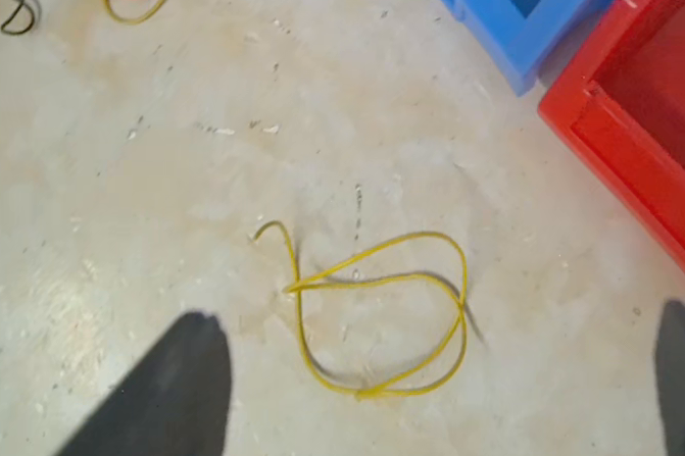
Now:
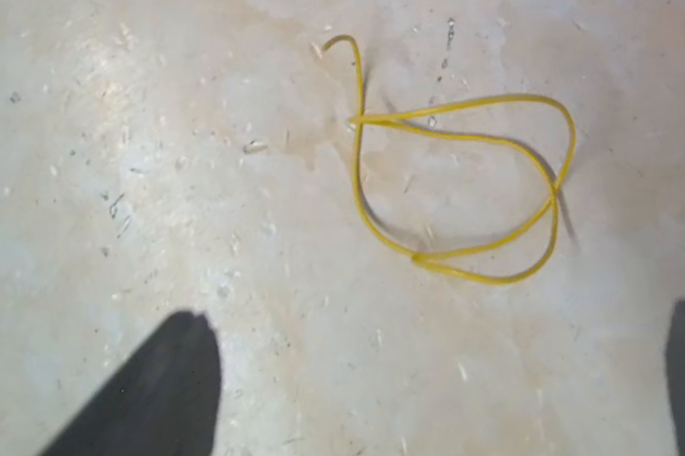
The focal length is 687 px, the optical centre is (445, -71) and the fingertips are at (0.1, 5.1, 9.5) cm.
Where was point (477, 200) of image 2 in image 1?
[402, 330]
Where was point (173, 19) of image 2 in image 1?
[128, 244]
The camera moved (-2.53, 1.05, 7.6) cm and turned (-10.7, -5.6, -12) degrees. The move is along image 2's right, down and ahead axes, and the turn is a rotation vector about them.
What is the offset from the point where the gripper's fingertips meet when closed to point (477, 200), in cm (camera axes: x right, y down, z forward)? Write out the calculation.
Same point in image 1: (402, 330)
Lens distortion: small, but non-square pixels can throw off triangulation
Depth ≈ 22.5 cm
Right of the camera ≈ 1.0 cm
Down from the camera ≈ 8.2 cm
Offset = (right, down, depth) - fingertips = (1.0, 8.2, 22.5) - (0.1, 5.1, 9.5) = (0.9, 3.1, 13.0) cm
If I closed now, would that point be between the fingertips? no
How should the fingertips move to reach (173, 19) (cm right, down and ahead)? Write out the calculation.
Same point in image 1: (128, 244)
Lens distortion: small, but non-square pixels can throw off triangulation
Depth ≈ 24.8 cm
Right of the camera ≈ -9.8 cm
Down from the camera ≈ 3.0 cm
Offset = (right, down, depth) - fingertips = (-9.8, 3.0, 24.8) - (0.1, 5.1, 9.5) = (-9.9, -2.1, 15.3) cm
If I closed now, would that point be between the fingertips? no
